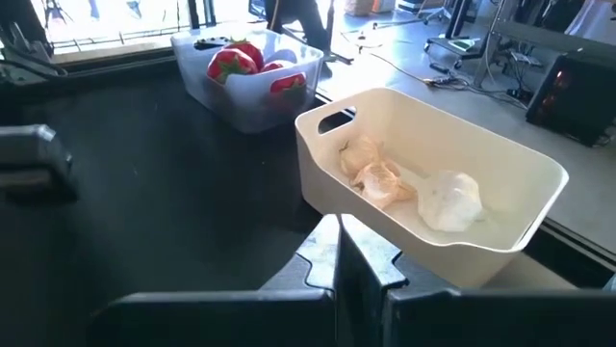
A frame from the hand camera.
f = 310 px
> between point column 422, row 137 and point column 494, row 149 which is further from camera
That's point column 422, row 137.
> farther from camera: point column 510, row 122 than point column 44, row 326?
yes
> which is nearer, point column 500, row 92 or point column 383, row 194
Point column 383, row 194 is closer.
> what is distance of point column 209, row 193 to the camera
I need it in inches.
Somewhere near 12.2 inches.
